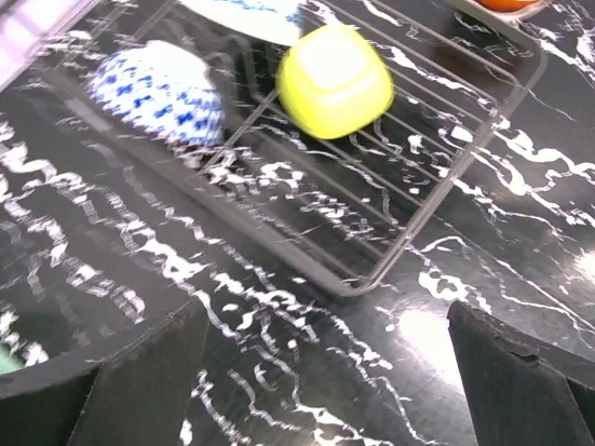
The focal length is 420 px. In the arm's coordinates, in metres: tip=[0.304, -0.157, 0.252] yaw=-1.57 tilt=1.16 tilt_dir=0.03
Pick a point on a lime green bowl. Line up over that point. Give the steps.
Lime green bowl: pixel (334, 79)
Where the gripper would land: (346, 353)
Offset right in the image ≈ -0.010 m
Offset up in the image ≈ 0.234 m
Image right, in the arm's axes = (cos(yaw), sin(yaw)) = (cos(-1.57), sin(-1.57)) = (0.001, -1.000)
Image up, in the arm's axes = (-sin(yaw), cos(yaw)) = (1.000, 0.001)
Move = offset right × image right + offset up × image up = -0.010 × (0.001, -1.000) + 0.234 × (1.000, 0.001) = (0.234, 0.010) m
Target = tip + move = (0.304, -0.157) + (0.234, 0.010) = (0.538, -0.147) m
Distance to move = √(0.234² + 0.010²) = 0.234 m
Lined up before moving (within 0.02 m)? 0.234 ≥ 0.02, so no
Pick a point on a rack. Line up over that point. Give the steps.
Rack: pixel (319, 202)
Where the gripper would land: (346, 353)
Offset right in the image ≈ -0.028 m
Offset up in the image ≈ 0.146 m
Image right, in the arm's axes = (cos(yaw), sin(yaw)) = (cos(-1.57), sin(-1.57)) = (0.001, -1.000)
Image up, in the arm's axes = (-sin(yaw), cos(yaw)) = (1.000, 0.001)
Move = offset right × image right + offset up × image up = -0.028 × (0.001, -1.000) + 0.146 × (1.000, 0.001) = (0.146, 0.028) m
Target = tip + move = (0.304, -0.157) + (0.146, 0.028) = (0.450, -0.129) m
Distance to move = √(0.146² + 0.028²) = 0.149 m
Lined up before moving (within 0.02 m)? 0.149 ≥ 0.02, so no
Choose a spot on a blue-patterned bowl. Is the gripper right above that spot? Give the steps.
Blue-patterned bowl: pixel (156, 86)
Where the gripper would land: (346, 353)
Offset right in the image ≈ -0.150 m
Offset up in the image ≈ 0.199 m
Image right, in the arm's axes = (cos(yaw), sin(yaw)) = (cos(-1.57), sin(-1.57)) = (0.001, -1.000)
Image up, in the arm's axes = (-sin(yaw), cos(yaw)) = (1.000, 0.001)
Move = offset right × image right + offset up × image up = -0.150 × (0.001, -1.000) + 0.199 × (1.000, 0.001) = (0.199, 0.150) m
Target = tip + move = (0.304, -0.157) + (0.199, 0.150) = (0.503, -0.007) m
Distance to move = √(0.199² + 0.150²) = 0.249 m
Lined up (within 0.02 m)? 0.249 ≥ 0.02, so no
